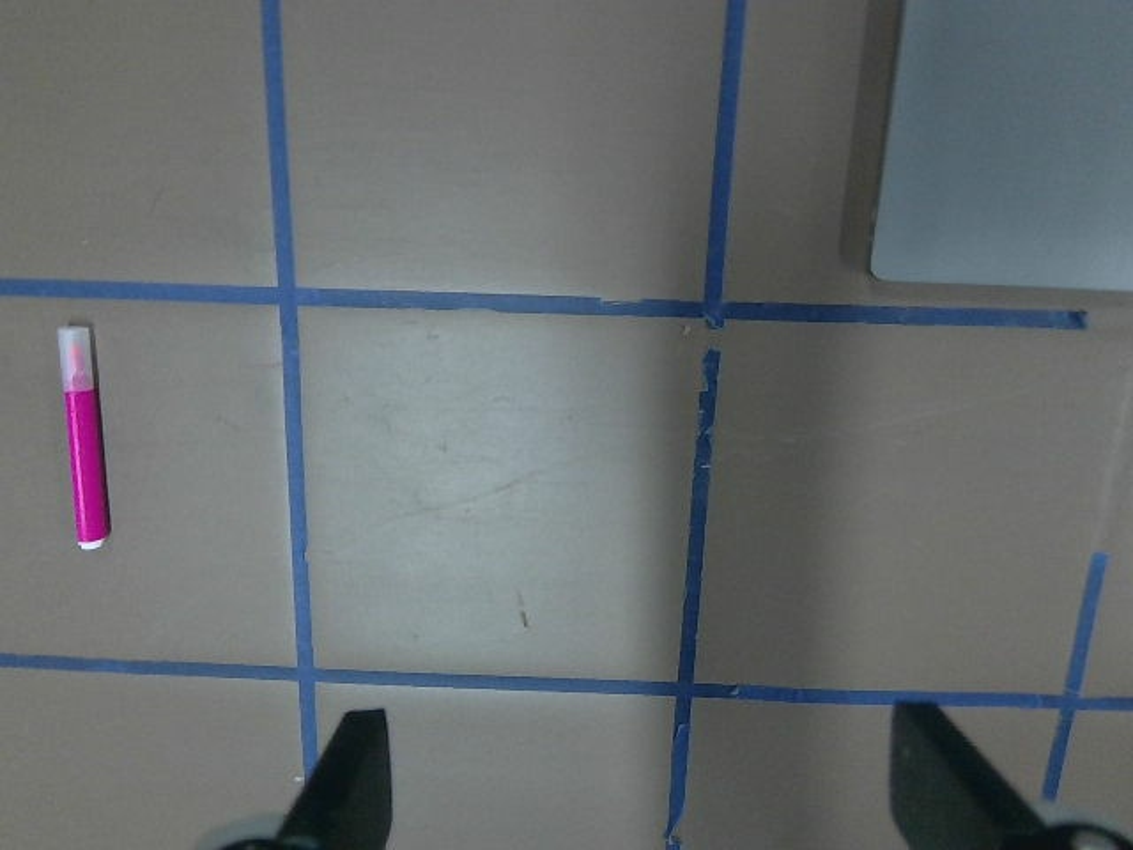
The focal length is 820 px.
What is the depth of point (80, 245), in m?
0.454
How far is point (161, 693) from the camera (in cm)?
51.9
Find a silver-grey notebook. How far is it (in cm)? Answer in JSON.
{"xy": [1009, 144], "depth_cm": 42.0}
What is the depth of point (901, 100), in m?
0.417
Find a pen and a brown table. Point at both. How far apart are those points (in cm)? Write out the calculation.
Pen: at (82, 438), depth ≈ 47.0 cm
Brown table: at (498, 480), depth ≈ 47.9 cm
Difference in the image plane ≈ 24.0 cm
Depth difference = 47.9 − 47.0 = 0.9 cm
Total distance = √(difference in the image plane² + depth difference²) = √(24.0² + 0.9²) = 24.0 cm
